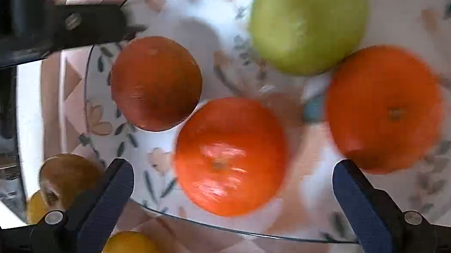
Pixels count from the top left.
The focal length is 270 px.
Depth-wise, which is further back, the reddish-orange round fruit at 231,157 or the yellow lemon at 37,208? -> The yellow lemon.
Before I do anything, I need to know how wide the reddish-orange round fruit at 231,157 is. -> 6 centimeters.
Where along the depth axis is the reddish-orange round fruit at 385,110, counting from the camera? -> 10 centimeters.
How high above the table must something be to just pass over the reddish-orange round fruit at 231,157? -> 6 centimeters.
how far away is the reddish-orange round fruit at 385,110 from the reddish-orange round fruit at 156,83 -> 11 centimeters.
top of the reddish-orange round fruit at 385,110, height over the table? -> 6 centimeters.
